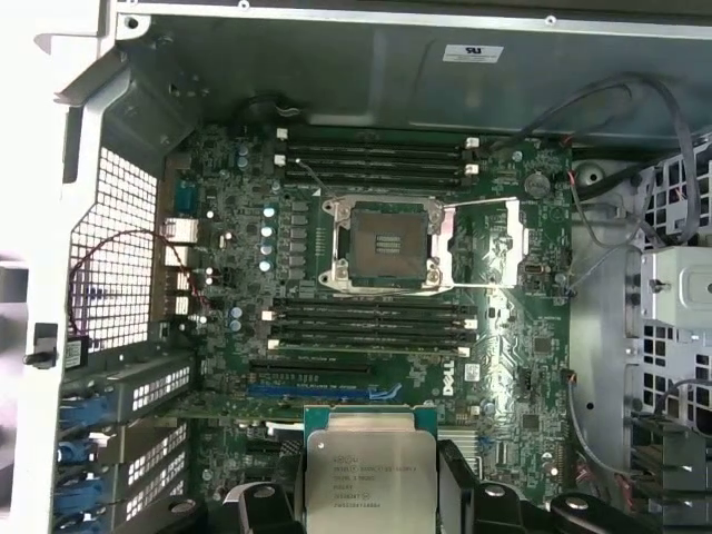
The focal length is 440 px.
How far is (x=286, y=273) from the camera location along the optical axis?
13.18 inches

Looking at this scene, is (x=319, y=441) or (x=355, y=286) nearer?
(x=319, y=441)

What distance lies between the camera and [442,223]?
1.082ft

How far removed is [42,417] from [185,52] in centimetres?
19.4

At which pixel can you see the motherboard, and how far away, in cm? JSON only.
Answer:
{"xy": [523, 368], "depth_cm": 33.4}

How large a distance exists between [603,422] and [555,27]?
0.970 feet

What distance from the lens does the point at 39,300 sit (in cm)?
18.5

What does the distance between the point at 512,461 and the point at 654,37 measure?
11.17 inches

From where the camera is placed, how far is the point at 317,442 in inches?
5.43

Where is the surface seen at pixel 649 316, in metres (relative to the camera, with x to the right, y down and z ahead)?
(0.175, 0.026, 0.260)

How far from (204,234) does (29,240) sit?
15.7 centimetres

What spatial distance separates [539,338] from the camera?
33.6 cm

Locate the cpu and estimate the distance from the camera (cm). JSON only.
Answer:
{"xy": [369, 473], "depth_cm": 13.8}

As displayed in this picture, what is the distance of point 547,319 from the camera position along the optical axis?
13.27 inches

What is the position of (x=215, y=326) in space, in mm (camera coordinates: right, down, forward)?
(-107, 41, 333)

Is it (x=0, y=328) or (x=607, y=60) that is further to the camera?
(x=0, y=328)

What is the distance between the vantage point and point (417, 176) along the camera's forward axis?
0.339 meters

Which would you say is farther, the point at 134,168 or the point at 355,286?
the point at 355,286

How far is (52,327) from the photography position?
186 millimetres
